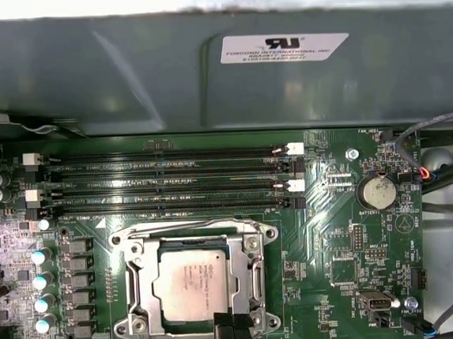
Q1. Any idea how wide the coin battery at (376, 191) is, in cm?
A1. Probably around 2.2 cm.

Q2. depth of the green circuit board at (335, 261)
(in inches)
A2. Looks like 7.6 in.

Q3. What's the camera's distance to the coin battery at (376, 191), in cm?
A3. About 18.7 cm.

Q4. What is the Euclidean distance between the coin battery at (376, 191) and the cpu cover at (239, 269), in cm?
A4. I get 9.5 cm.

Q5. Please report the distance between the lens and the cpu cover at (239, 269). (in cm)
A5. Maybe 18.5 cm.

